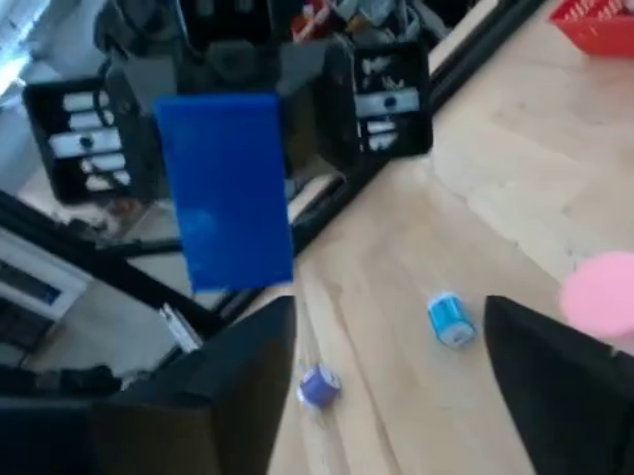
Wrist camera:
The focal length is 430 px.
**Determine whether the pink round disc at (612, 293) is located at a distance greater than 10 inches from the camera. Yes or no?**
No.

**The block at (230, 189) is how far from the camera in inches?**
I'd say 5.4 inches.

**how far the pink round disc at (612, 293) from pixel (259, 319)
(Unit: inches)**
Roughly 6.8 inches.

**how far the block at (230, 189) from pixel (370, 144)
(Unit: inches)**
The distance is about 4.0 inches.

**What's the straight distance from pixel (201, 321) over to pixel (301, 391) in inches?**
Estimated: 13.2 inches.

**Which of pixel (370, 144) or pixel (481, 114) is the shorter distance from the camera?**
Pixel (370, 144) is closest.

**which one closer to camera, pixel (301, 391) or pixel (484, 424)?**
Pixel (484, 424), I think.

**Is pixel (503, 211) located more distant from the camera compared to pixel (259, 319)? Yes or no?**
Yes.

